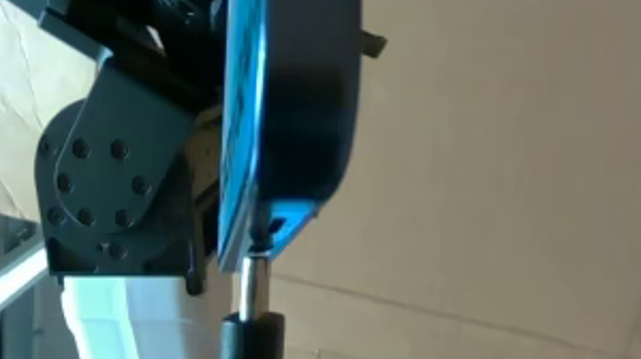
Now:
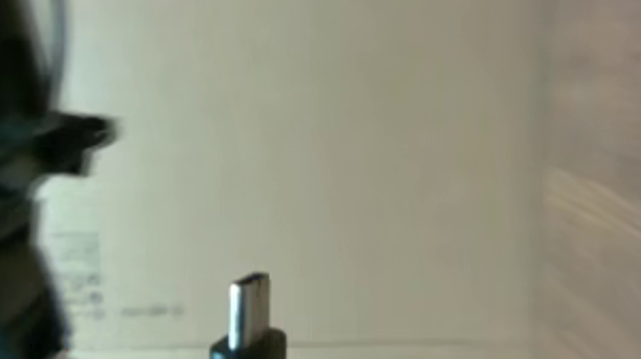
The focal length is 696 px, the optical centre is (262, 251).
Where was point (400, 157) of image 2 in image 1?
[540, 132]
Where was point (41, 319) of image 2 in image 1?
[213, 204]
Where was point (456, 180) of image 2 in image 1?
[593, 171]
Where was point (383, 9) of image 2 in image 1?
out of view
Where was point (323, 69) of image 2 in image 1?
[484, 21]
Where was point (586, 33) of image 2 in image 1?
out of view
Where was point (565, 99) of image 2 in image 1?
out of view
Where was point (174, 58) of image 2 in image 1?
out of view
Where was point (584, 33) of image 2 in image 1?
out of view
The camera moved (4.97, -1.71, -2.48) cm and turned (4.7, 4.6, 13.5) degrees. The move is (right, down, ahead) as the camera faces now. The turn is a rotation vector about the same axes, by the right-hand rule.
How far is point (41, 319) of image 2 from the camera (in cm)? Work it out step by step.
In image 1: (213, 204)
Lens distortion: small
With the camera's turn undone = (213, 204) rotated by (-4.7, -4.6, -13.5) degrees = (154, 280)
Shift in x = 154 - 41 = 113 px
Pixels from centre = 154 - 262 = -108 px
Depth = (focal length · move right - pixels from centre · move ahead) / shift = (696 · 4.97 - (-108) · (-2.48)) / 113 = (3459.12 - 267.84) / 113 = 3191.28 / 113 = 28.2 cm
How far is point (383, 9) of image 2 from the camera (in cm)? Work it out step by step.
In image 1: out of view, so can't triangulate
Estimated depth ≈ 76.9 cm
